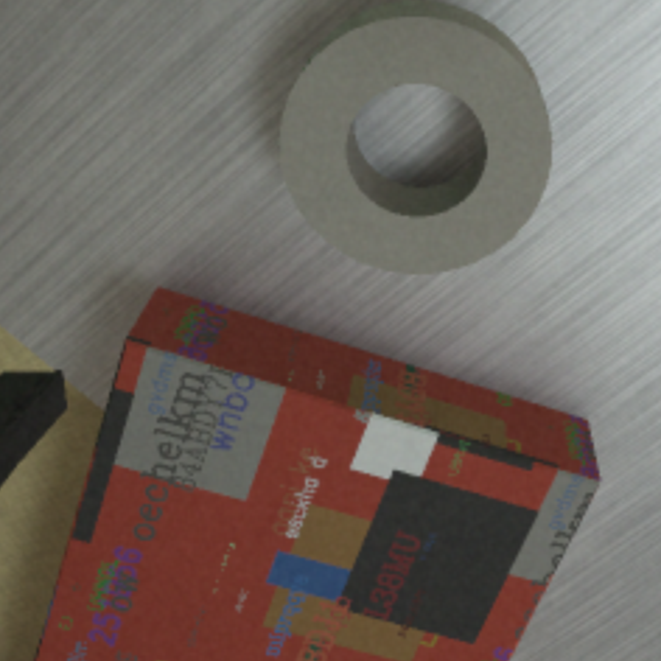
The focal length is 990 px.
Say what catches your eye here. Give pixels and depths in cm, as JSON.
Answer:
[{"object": "box", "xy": [295, 558], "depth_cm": 27.0}]

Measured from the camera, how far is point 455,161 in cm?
24.0

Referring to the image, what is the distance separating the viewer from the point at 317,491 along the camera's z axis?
258 mm

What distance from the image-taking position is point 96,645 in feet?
0.953

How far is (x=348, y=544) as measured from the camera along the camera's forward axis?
0.872 feet
